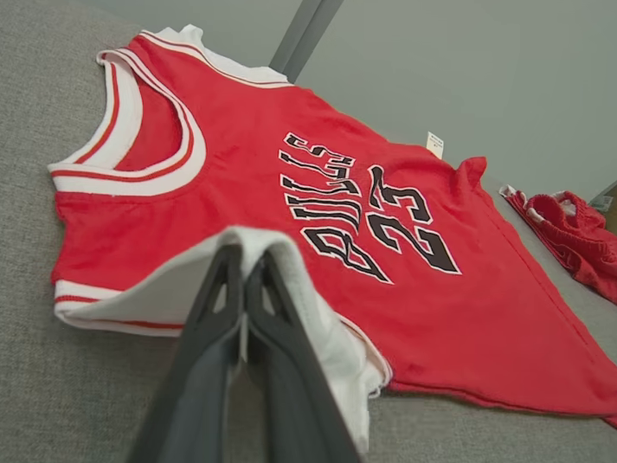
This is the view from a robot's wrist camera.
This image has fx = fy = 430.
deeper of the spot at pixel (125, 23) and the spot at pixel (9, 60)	spot at pixel (125, 23)
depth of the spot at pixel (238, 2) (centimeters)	58.5
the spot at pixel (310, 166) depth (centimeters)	31.3
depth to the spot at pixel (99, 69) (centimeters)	25.7
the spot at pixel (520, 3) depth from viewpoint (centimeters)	69.2
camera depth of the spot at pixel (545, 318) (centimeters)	34.7
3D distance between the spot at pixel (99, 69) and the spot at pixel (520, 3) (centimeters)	66.3
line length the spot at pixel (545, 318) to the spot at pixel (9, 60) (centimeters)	40.1
